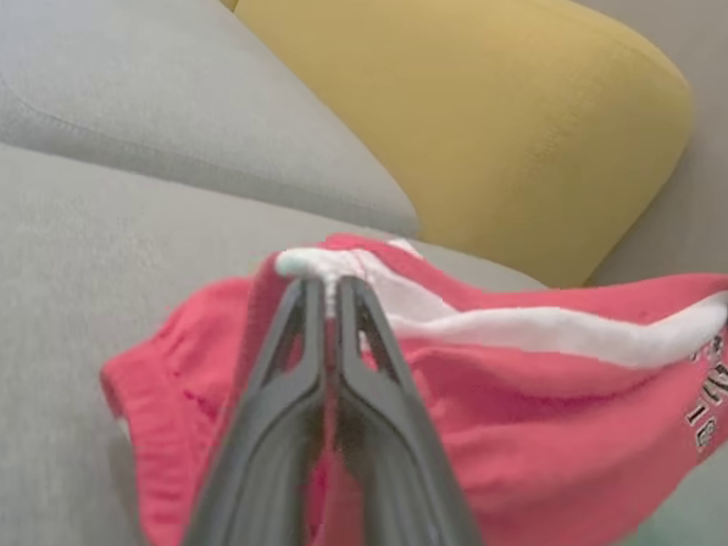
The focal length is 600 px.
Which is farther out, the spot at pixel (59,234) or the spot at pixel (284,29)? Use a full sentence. Looking at the spot at pixel (59,234) and the spot at pixel (284,29), the one further back is the spot at pixel (284,29).
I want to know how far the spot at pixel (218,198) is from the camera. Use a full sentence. The spot at pixel (218,198) lies at roughly 0.433 m from the camera.
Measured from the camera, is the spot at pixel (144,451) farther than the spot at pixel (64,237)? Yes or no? No
